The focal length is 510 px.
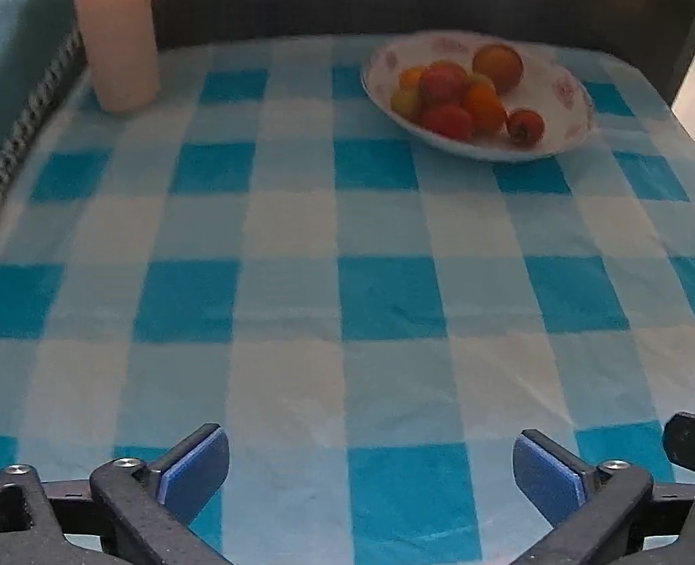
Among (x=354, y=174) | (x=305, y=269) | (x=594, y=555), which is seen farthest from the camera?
(x=354, y=174)

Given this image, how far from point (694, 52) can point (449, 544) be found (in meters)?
0.58

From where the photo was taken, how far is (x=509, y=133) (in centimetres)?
34.6

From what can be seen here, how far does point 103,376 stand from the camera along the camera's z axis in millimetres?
239

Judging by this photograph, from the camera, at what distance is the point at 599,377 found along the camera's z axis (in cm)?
24.5

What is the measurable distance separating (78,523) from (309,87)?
1.277 feet

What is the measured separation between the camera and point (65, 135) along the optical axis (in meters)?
0.36

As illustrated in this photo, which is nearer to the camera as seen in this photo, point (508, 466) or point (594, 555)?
point (594, 555)

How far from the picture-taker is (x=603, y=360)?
0.25 meters

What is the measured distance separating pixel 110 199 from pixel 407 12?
320 mm

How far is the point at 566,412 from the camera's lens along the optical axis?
234 mm

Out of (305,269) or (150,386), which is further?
(305,269)

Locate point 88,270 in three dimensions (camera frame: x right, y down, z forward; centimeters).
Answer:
(-15.8, -0.9, 28.0)

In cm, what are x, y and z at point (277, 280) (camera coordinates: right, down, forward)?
(-3.9, -0.1, 28.1)

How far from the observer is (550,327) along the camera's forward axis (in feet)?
0.87

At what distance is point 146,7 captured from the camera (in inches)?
13.09

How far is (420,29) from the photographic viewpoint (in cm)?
45.3

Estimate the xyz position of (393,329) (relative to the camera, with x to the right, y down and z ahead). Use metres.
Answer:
(0.024, 0.025, 0.263)

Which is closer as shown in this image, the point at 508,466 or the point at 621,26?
the point at 508,466

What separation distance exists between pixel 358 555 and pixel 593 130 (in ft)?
1.23

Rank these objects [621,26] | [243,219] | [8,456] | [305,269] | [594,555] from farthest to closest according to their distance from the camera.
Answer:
[621,26] > [243,219] > [305,269] > [8,456] > [594,555]

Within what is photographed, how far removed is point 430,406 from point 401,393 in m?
0.02

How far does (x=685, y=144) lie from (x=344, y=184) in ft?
1.07
